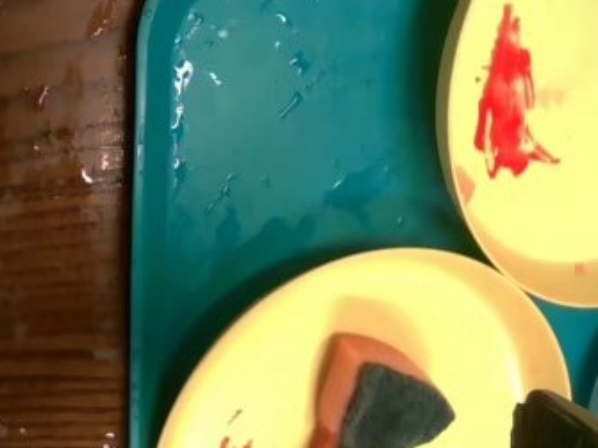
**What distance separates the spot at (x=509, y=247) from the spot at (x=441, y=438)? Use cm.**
9.1

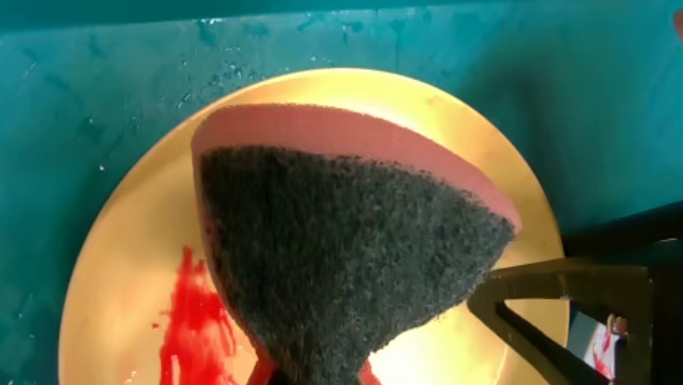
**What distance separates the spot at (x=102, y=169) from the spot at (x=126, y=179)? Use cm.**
1.3

